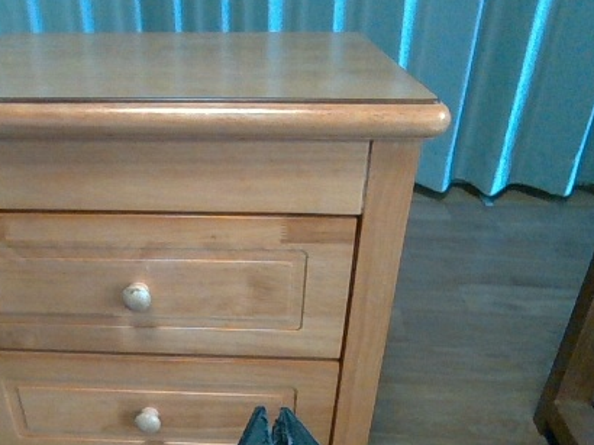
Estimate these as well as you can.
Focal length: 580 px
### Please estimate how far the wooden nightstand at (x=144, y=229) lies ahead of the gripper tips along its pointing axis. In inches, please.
about 14.4 in

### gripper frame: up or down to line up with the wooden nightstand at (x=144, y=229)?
down

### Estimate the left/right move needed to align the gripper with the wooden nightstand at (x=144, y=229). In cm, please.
left 6.5 cm

